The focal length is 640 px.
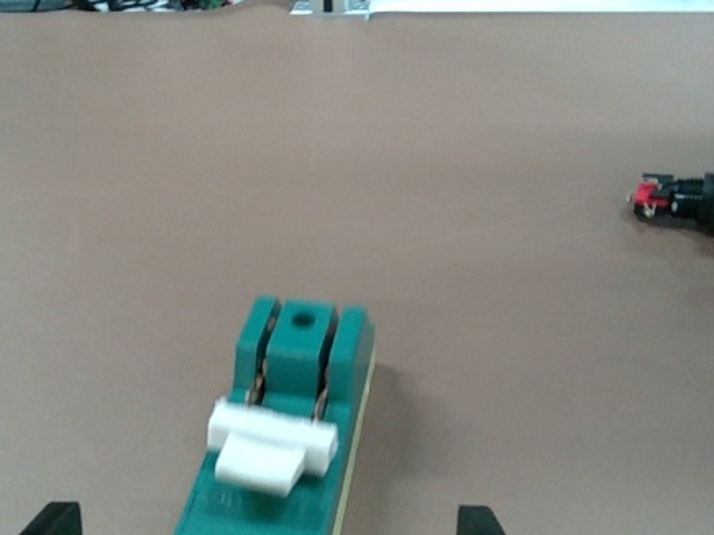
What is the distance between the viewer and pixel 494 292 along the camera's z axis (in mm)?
312

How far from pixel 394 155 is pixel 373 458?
0.243 metres

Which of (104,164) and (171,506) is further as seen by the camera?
(104,164)

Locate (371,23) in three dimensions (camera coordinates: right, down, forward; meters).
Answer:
(0.013, -0.244, 0.653)

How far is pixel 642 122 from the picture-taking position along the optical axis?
466 mm

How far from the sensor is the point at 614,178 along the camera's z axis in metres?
0.402

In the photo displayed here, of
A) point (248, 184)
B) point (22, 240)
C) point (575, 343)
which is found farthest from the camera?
point (248, 184)

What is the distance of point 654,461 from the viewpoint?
23.4 cm

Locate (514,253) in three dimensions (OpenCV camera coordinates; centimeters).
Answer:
(8.1, -0.7, 33.8)

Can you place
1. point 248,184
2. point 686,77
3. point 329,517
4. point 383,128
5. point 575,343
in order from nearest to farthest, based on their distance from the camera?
point 329,517 < point 575,343 < point 248,184 < point 383,128 < point 686,77

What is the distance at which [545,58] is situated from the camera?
569 mm

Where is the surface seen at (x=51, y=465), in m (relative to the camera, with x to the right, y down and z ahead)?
(-0.115, 0.074, 0.227)

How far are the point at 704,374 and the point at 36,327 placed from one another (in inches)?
11.63

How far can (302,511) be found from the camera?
182 mm

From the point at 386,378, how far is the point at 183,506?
0.317 feet

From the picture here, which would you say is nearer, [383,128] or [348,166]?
[348,166]

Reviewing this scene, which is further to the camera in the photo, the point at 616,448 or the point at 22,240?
the point at 22,240

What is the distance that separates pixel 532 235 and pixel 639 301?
0.221ft

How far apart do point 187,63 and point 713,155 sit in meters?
0.424

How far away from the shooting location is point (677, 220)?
1.193 feet

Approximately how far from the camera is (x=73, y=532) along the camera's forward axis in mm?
138

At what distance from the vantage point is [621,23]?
644 mm

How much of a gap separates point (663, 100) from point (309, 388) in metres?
0.407
